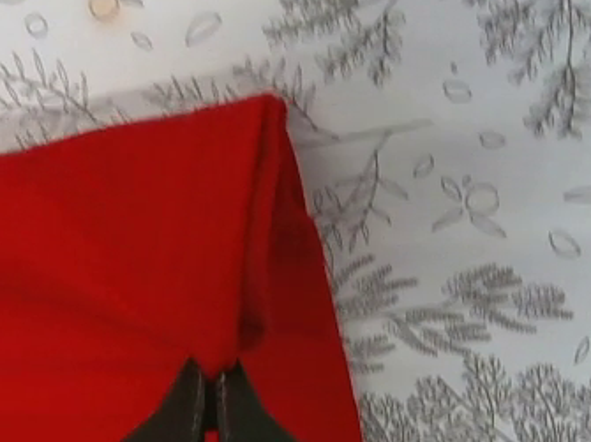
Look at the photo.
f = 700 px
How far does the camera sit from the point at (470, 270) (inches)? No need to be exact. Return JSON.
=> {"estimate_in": 8}
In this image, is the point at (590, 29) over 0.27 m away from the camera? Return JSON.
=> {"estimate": false}
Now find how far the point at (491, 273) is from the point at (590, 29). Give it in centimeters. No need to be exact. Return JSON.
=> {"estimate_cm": 7}
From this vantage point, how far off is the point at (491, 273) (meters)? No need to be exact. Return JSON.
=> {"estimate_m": 0.20}
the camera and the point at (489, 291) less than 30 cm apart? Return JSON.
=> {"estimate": true}
